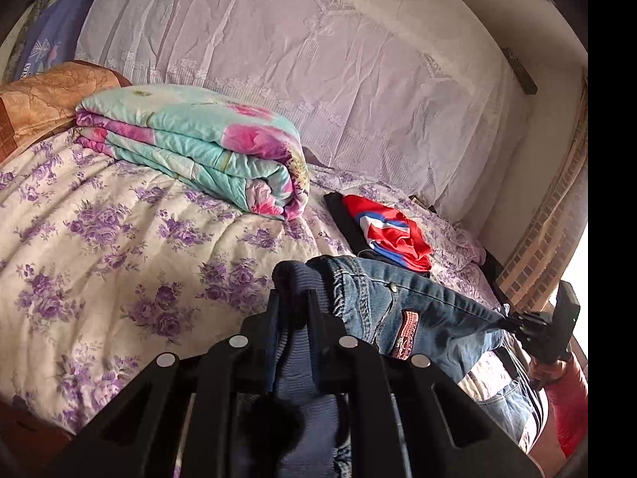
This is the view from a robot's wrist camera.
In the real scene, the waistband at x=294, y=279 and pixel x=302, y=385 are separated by 5.8 cm, point to point.
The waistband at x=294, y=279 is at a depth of 12.9 cm.
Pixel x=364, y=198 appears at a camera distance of 55.0 cm.
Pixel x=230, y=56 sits 50.5 cm from the camera.
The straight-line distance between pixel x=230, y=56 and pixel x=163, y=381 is 74.0 cm.
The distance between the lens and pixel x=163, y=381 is 5.5 cm.
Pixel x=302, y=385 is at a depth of 9.5 cm.
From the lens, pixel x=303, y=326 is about 11.3 cm away.
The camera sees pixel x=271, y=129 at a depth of 38.9 cm.
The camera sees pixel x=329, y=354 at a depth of 7.5 cm.
